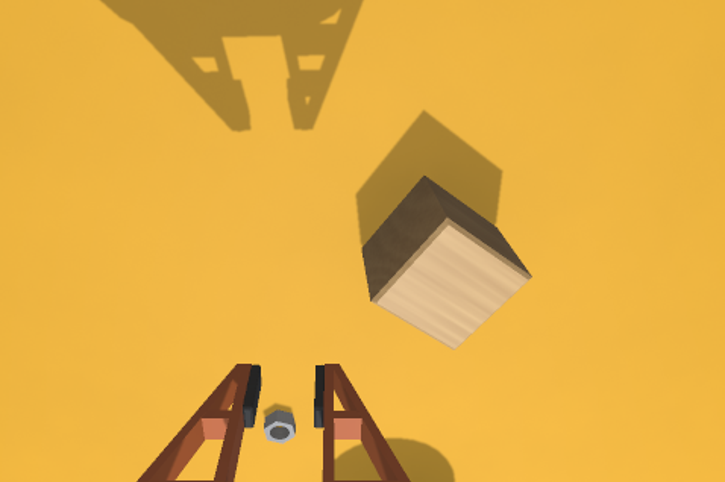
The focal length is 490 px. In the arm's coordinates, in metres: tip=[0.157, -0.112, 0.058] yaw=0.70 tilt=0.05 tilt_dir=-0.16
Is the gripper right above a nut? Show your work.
Nut: pixel (276, 431)
Going straight down, the gripper lands at: (296, 238)
Error right in the picture: about -0.011 m
Error up in the picture: about -0.099 m
Picture right, in the arm's axes = (cos(yaw), sin(yaw)) = (cos(0.70), sin(0.70)) = (0.765, 0.644)
Picture up, in the arm's axes = (-sin(yaw), cos(yaw)) = (-0.644, 0.765)
Move = error right * picture right + error up * picture up = -0.011 * (0.765, 0.644) + (-0.099) * (-0.644, 0.765) = (0.055, -0.083) m
New position = tip + move = (0.157, -0.112) + (0.055, -0.083) = (0.212, -0.195) m
Distance to move = sqrt(0.055^2 + (-0.083)^2) = 0.100 m
Lined up (within 0.02 m)? 0.100 >= 0.02, so no
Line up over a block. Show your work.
Block: pixel (440, 266)
Going straight down, the gripper lands at: (296, 238)
Error right in the picture: about 0.044 m
Error up in the picture: about 0.010 m (measured parallel to the ground, though from here the point appears below the landing spot)
Picture right, in the arm's axes = (cos(yaw), sin(yaw)) = (cos(0.70), sin(0.70)) = (0.765, 0.644)
Picture up, in the arm's axes = (-sin(yaw), cos(yaw)) = (-0.644, 0.765)
Move = error right * picture right + error up * picture up = 0.044 * (0.765, 0.644) + 0.010 * (-0.644, 0.765) = (0.027, 0.036) m
New position = tip + move = (0.157, -0.112) + (0.027, 0.036) = (0.184, -0.076) m
Distance to move = sqrt(0.027^2 + 0.036^2) = 0.045 m
Lined up to begin with (within 0.02 m)? 0.045 >= 0.02, so no
